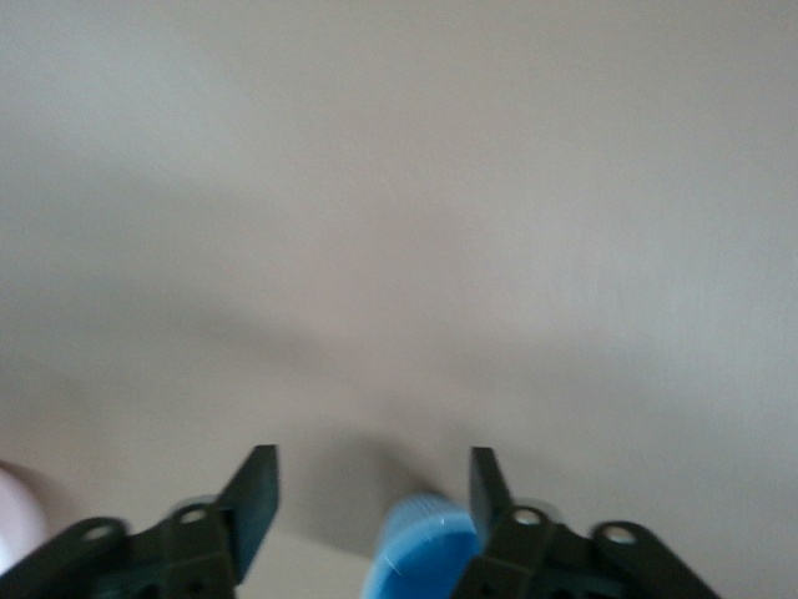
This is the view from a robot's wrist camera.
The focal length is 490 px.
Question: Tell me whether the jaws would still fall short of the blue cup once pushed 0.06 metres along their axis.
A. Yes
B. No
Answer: A. Yes

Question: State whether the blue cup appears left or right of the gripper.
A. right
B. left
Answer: A. right

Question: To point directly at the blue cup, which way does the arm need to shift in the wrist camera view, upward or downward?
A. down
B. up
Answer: A. down

